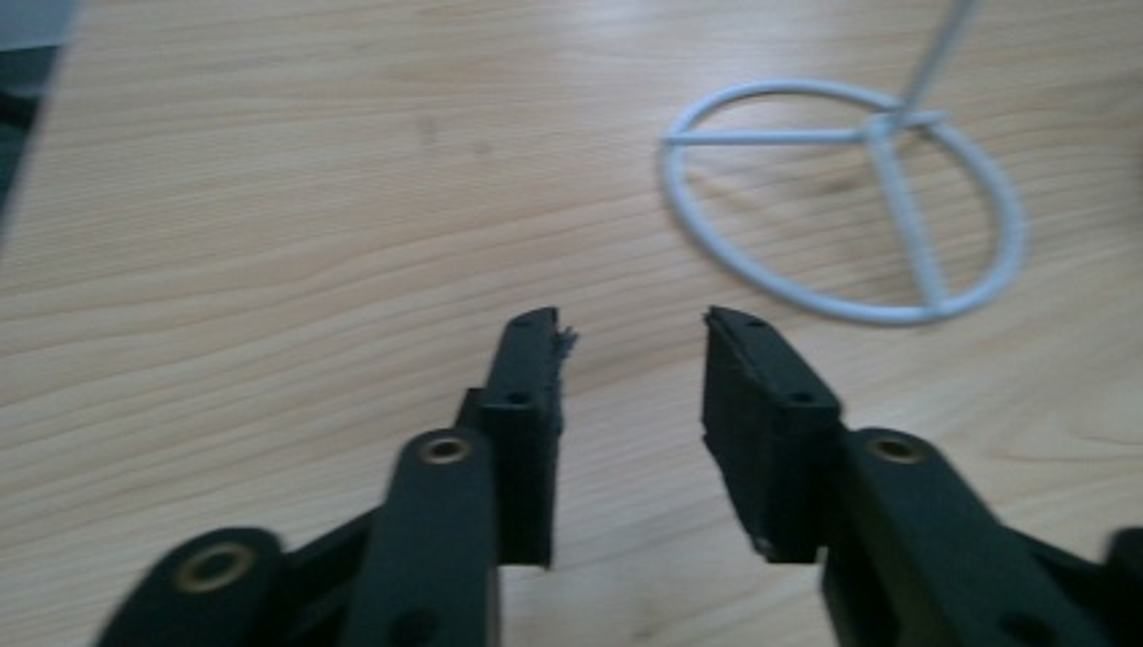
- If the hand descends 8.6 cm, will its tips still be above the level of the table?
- No
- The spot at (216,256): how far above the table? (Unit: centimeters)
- About 0.0 cm
